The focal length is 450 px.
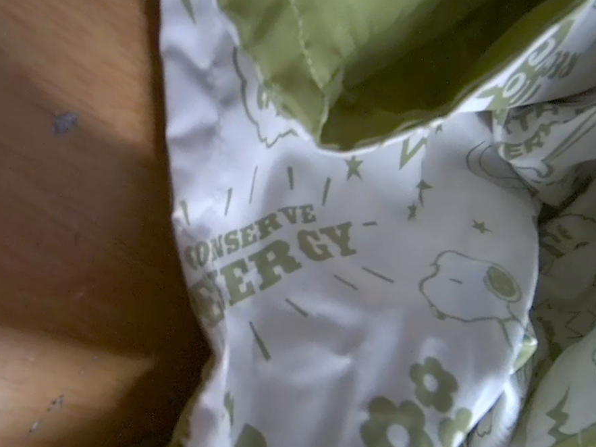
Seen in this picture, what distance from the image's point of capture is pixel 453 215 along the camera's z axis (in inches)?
6.23

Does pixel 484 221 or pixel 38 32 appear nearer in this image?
pixel 38 32

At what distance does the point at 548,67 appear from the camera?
151mm

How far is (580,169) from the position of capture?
19.2cm

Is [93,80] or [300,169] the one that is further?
[300,169]

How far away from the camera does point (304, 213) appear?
0.434ft

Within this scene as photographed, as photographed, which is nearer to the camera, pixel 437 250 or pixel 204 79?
pixel 204 79

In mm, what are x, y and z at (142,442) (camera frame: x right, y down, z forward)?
(-44, 59, 119)

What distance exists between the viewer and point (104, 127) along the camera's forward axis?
97 mm

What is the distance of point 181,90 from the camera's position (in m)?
0.105

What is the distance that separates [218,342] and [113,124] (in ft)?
0.176

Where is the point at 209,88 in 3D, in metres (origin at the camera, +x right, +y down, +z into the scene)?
(-0.021, -0.030, 0.109)

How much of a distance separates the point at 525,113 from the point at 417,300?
0.068 metres

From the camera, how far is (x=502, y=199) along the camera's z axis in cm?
17.0

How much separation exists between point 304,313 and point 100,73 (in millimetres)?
74

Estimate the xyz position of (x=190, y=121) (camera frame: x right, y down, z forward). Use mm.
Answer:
(-26, -22, 107)

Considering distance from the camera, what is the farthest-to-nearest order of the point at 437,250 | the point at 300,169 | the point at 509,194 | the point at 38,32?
the point at 509,194
the point at 437,250
the point at 300,169
the point at 38,32

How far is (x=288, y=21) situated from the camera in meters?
0.110

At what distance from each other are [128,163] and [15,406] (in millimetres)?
60

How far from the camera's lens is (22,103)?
83mm

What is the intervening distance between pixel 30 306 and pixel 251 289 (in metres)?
0.055

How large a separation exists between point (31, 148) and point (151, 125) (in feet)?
0.094

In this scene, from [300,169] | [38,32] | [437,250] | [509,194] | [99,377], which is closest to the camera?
[38,32]
